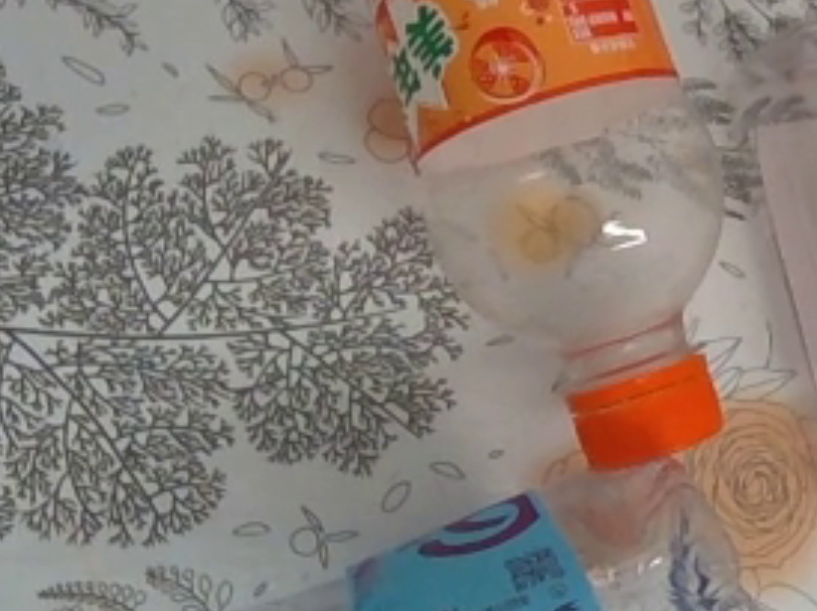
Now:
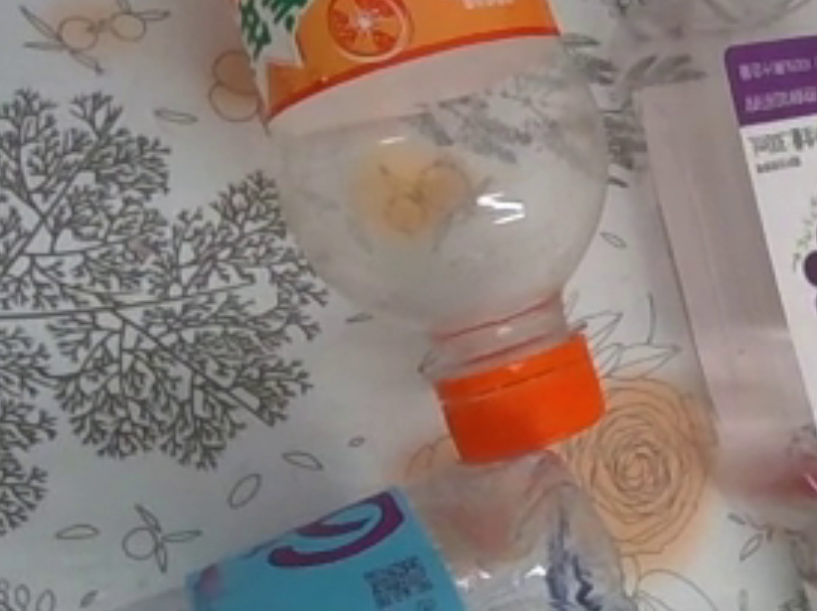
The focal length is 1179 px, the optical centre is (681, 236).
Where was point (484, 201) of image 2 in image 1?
[608, 228]
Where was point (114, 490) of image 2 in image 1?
[283, 492]
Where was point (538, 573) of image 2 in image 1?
[659, 564]
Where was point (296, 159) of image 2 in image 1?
[442, 195]
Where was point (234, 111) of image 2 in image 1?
[387, 153]
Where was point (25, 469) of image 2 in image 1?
[208, 471]
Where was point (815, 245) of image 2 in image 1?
out of view
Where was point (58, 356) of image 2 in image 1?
[236, 371]
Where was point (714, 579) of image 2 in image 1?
out of view
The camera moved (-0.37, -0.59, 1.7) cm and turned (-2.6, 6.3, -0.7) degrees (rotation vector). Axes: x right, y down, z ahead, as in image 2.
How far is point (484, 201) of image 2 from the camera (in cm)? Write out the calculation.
In image 1: (608, 228)
Lens distortion: small
Without the rotation = (608, 228) rotated by (2.6, -6.3, 0.7) degrees = (477, 172)
Shift in y = 172 - 201 = -29 px
Pixels from centre = 172 - 236 = -64 px
Depth = (focal length * move down - pixels from centre * move ahead) / shift = (1179 * (-0.59) - (-64) * 1.7) / (-29) = (-695.61 - (-108.8)) / (-29) = -586.81 / (-29) = 20.2 cm
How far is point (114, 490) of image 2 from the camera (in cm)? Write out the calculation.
In image 1: (283, 492)
Lens distortion: small
Without the rotation = (283, 492) rotated by (2.6, -6.3, 0.7) degrees = (134, 441)
Shift in y = 441 - 490 = -49 px
Pixels from centre = 441 - 236 = 205 px
Depth = (focal length * move down - pixels from centre * move ahead) / shift = (1179 * (-0.59) - 205 * 1.7) / (-49) = (-695.61 - 348.5) / (-49) = -1044.11 / (-49) = 21.3 cm
